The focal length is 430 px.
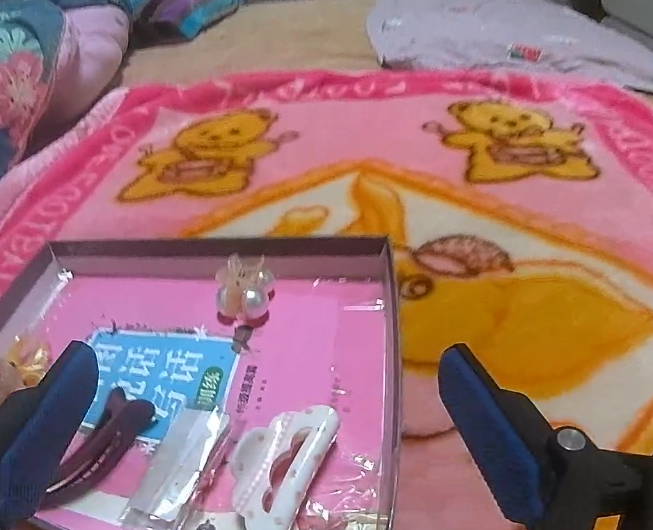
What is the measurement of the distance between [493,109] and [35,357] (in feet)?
1.924

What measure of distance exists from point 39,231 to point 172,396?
0.304 meters

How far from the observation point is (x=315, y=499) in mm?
199

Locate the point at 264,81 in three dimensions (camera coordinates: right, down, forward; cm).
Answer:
(-9.2, -28.4, 61.4)

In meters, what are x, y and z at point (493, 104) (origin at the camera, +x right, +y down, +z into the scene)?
(0.238, -0.215, 0.533)

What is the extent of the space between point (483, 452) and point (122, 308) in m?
0.301

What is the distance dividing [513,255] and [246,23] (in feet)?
3.776

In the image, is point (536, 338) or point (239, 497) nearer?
point (239, 497)

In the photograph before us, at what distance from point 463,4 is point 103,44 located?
41.47 inches

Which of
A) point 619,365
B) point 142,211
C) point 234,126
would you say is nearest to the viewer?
point 619,365

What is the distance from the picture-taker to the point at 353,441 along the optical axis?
0.224 meters

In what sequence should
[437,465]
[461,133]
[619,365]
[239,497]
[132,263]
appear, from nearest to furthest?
[239,497] < [437,465] < [619,365] < [132,263] < [461,133]

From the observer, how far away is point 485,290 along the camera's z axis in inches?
11.89

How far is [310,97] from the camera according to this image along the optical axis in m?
0.590

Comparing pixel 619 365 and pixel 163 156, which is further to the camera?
pixel 163 156

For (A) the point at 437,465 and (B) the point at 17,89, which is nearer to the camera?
(A) the point at 437,465

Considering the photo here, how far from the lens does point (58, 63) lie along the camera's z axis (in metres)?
0.501

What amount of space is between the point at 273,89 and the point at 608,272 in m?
0.520

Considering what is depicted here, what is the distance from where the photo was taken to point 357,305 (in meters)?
0.301

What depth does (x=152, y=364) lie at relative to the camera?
0.268 m

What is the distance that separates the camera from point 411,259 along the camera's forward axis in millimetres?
335

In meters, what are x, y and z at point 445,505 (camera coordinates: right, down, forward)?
(0.066, 0.127, 0.195)

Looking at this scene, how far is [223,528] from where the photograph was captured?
18.7cm
